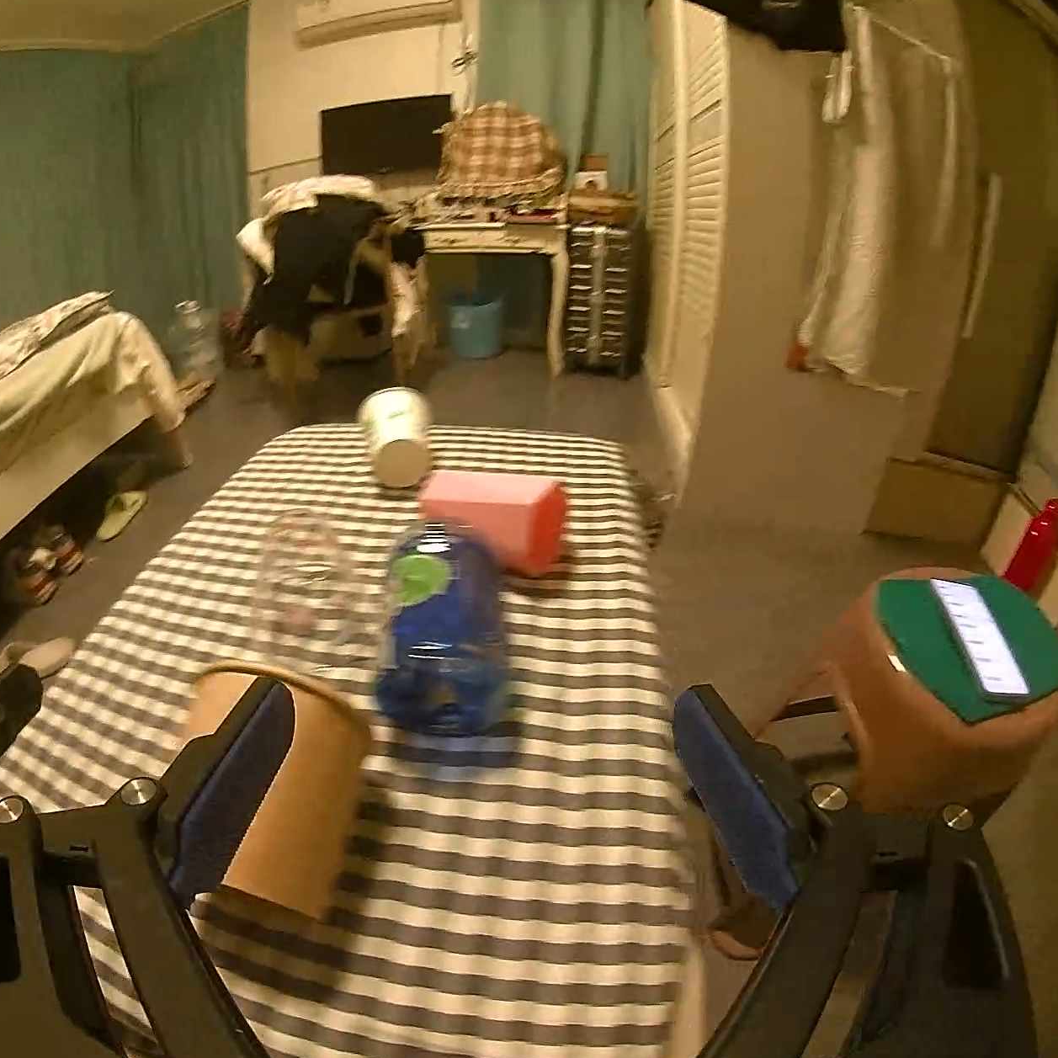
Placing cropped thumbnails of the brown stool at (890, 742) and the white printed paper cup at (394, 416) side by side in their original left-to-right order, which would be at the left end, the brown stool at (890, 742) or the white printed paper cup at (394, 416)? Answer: The white printed paper cup.
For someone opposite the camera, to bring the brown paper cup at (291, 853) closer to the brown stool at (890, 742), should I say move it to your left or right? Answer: Left.
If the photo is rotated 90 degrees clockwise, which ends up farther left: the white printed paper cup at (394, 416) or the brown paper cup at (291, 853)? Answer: The brown paper cup.
